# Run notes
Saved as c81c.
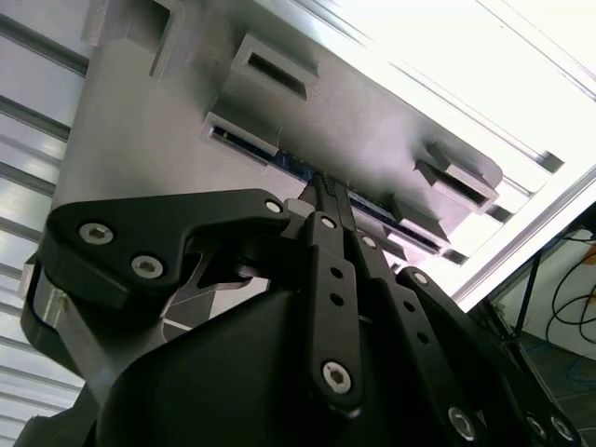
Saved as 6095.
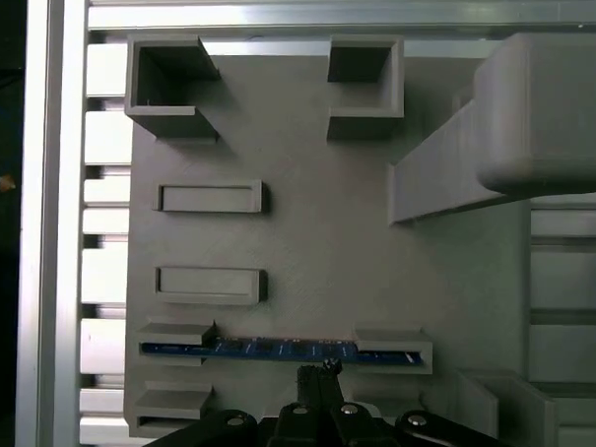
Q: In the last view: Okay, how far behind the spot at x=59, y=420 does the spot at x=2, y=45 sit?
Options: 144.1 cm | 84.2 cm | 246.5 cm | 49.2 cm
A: 84.2 cm
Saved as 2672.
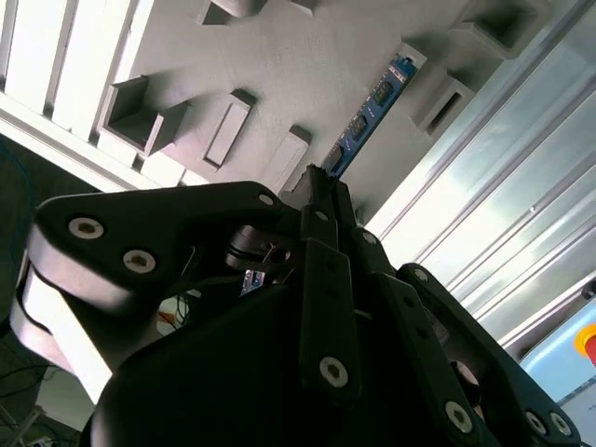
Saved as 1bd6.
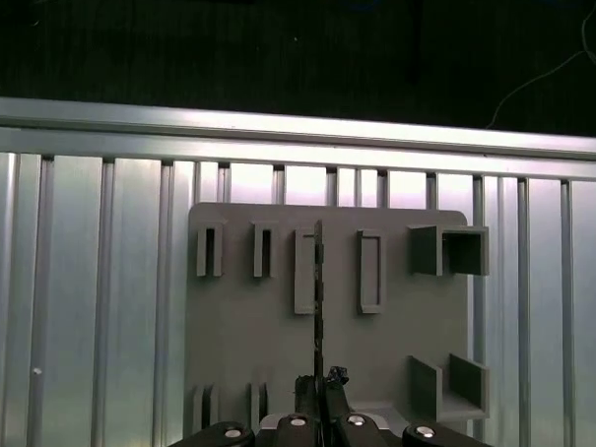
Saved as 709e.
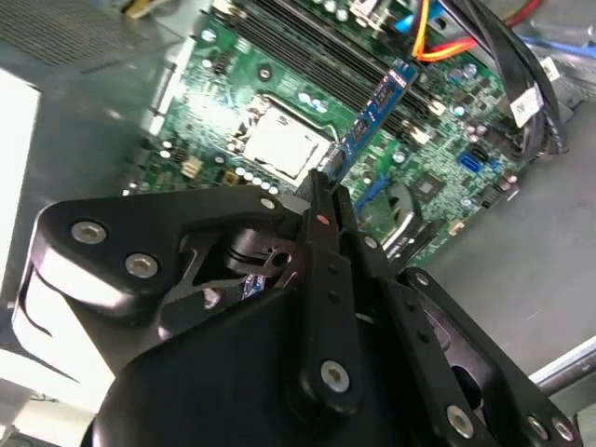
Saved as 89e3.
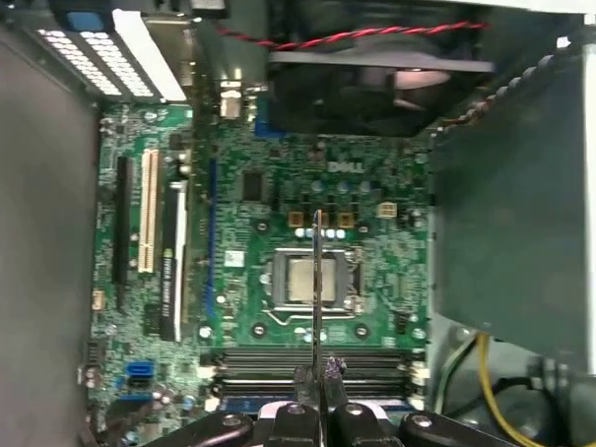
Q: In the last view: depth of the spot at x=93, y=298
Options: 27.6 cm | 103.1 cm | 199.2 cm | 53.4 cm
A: 27.6 cm
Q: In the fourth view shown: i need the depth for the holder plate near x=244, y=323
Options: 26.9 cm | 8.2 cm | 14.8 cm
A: 26.9 cm
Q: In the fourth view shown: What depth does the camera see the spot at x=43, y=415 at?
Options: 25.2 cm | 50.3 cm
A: 25.2 cm
